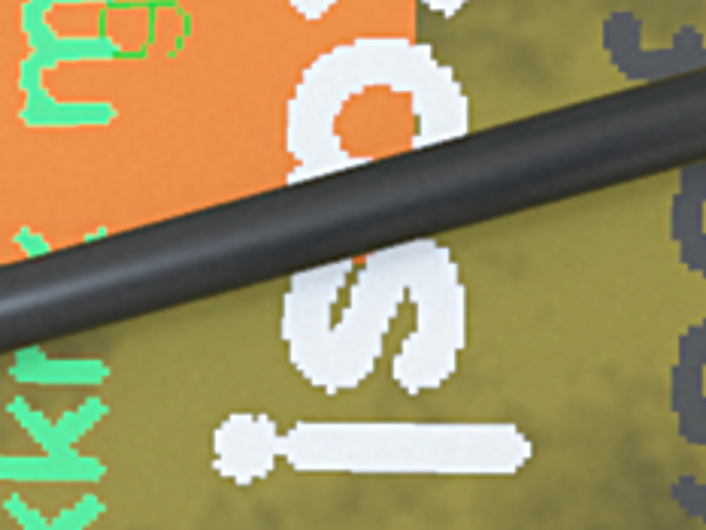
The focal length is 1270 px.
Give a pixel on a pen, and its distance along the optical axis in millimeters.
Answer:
[343,213], 107 millimeters

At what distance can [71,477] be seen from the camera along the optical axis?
11.9cm

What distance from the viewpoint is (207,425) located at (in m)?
0.117

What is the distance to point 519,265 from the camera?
0.111 meters

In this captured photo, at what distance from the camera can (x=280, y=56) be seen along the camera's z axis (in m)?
0.118

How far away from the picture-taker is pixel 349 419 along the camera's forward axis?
0.113m

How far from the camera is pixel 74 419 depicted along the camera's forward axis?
0.393 feet

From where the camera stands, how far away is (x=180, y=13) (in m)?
0.121

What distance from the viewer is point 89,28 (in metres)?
0.123
